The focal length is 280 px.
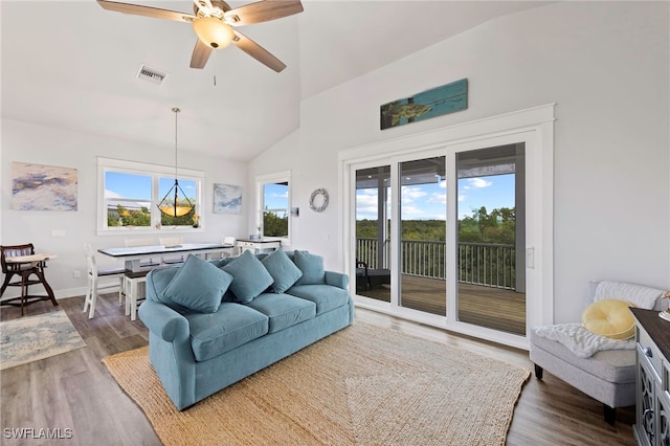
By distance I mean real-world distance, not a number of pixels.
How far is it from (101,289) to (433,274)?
5.33m

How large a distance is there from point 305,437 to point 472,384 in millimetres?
1391

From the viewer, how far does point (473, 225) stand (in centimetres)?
329

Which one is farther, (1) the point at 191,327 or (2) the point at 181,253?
(2) the point at 181,253

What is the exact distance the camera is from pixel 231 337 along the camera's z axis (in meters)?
2.17

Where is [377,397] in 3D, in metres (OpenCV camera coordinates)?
(0.32, 1.31, 2.12)

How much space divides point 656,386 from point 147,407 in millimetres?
2955

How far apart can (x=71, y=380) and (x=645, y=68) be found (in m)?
5.36

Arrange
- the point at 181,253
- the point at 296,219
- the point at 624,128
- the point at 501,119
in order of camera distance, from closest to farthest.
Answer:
the point at 624,128, the point at 501,119, the point at 181,253, the point at 296,219

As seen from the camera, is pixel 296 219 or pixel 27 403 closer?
pixel 27 403

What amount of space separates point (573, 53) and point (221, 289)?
388cm

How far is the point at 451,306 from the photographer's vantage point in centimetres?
339

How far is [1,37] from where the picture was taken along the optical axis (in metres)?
3.01

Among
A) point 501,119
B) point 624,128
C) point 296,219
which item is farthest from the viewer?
point 296,219

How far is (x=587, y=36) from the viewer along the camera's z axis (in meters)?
2.55

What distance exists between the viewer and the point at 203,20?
6.97 feet

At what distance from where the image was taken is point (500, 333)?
307 cm

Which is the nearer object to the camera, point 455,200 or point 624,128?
point 624,128

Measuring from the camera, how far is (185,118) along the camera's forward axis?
496cm

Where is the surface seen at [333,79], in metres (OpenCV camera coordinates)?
(-0.02, -2.24, 4.39)

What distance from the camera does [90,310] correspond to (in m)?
3.84

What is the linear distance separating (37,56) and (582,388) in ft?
20.3

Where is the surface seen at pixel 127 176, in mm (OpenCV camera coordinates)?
(-4018, -901, 5461)
